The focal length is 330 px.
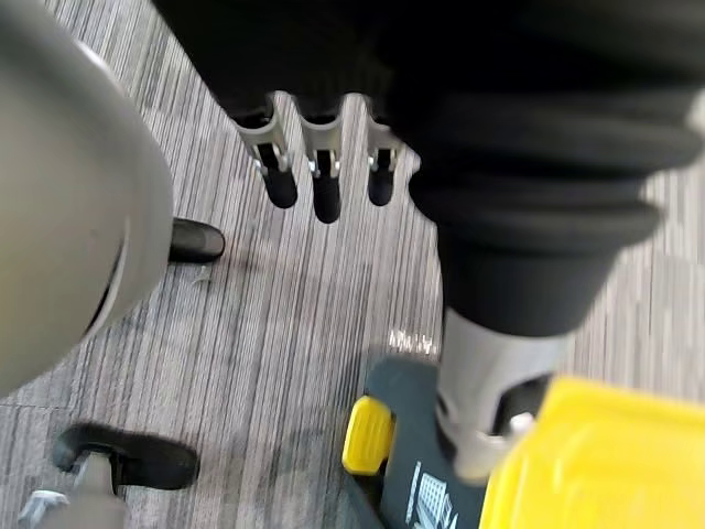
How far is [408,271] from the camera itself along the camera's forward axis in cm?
66.0

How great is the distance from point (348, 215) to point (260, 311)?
235mm

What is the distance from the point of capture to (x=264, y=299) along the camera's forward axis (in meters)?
0.563

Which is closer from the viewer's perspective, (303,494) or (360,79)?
(360,79)

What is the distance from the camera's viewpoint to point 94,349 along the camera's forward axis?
1.572 ft

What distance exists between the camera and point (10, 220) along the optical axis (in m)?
0.143

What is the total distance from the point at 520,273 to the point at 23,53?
0.731 ft

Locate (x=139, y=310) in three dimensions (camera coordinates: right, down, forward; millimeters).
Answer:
(-337, 54, 500)

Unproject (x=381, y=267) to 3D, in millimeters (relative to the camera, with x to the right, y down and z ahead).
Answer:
(35, -14, 640)

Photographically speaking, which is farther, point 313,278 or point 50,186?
point 313,278

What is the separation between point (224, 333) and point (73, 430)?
22.8 cm

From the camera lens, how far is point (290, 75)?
6.6 cm

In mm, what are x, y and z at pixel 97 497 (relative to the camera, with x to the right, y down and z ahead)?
(-334, 279, 412)

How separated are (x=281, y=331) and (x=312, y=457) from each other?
0.223 meters

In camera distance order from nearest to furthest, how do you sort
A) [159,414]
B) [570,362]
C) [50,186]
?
[50,186]
[159,414]
[570,362]

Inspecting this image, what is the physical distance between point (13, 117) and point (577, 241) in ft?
0.708

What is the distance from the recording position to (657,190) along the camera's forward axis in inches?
39.17

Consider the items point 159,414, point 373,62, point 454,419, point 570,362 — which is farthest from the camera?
point 570,362

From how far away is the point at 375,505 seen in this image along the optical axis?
1.434 ft

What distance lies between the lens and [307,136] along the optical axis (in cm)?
13.9

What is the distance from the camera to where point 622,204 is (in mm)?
71

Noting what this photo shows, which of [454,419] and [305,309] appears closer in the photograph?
[454,419]
